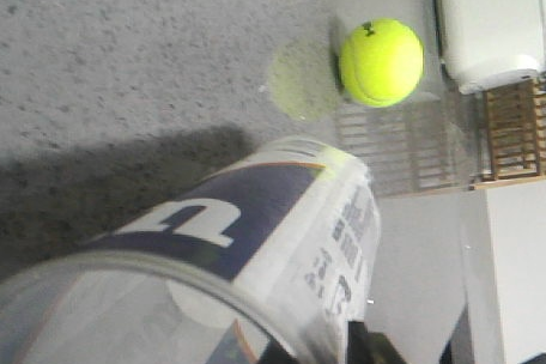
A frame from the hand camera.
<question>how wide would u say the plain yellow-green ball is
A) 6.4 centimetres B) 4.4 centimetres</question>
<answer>A)</answer>
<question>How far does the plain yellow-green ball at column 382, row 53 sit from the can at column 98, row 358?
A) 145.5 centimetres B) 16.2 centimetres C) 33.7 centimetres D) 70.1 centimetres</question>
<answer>C)</answer>
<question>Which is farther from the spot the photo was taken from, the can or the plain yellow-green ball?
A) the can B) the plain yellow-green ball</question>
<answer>B)</answer>
